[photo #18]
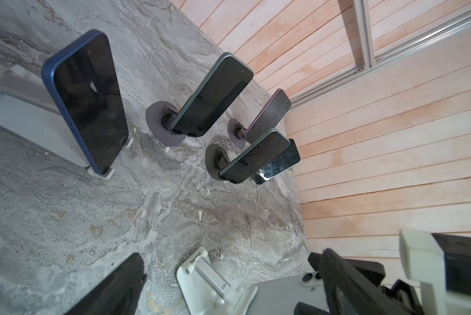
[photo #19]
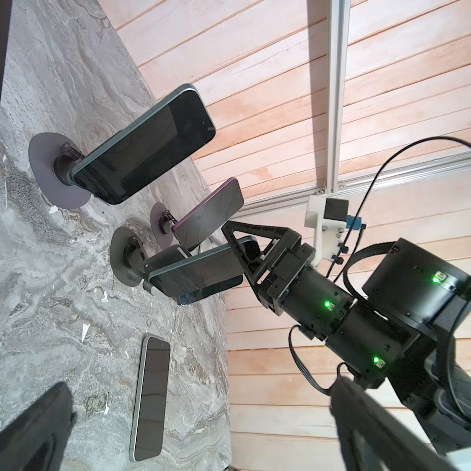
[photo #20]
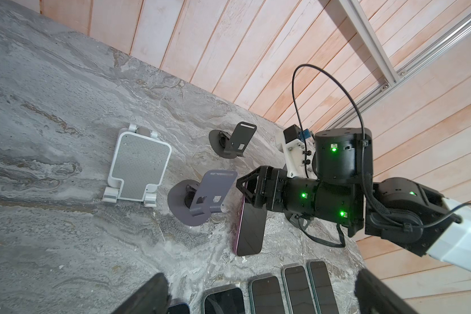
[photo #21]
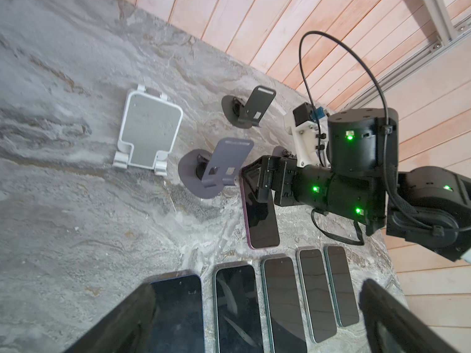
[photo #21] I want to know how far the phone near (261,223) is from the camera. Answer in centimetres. approximately 39.3 cm
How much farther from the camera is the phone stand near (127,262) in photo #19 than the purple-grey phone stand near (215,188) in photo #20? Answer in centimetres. 8.5 cm
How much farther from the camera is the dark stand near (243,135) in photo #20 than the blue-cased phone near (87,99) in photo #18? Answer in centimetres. 27.2 cm
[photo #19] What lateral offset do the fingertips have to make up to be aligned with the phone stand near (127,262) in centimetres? 10.4 cm left
